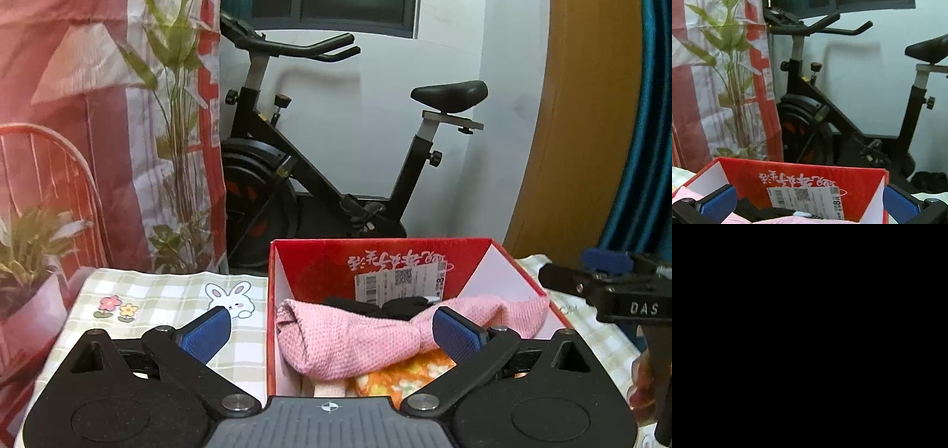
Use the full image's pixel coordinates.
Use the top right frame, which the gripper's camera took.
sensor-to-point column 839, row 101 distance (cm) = 133.9
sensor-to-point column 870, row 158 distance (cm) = 79.4
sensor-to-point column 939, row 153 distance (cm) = 109.1
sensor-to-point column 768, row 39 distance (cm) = 103.7
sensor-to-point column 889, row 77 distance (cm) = 114.2
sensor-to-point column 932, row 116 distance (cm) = 106.7
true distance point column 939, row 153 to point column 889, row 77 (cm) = 51.3
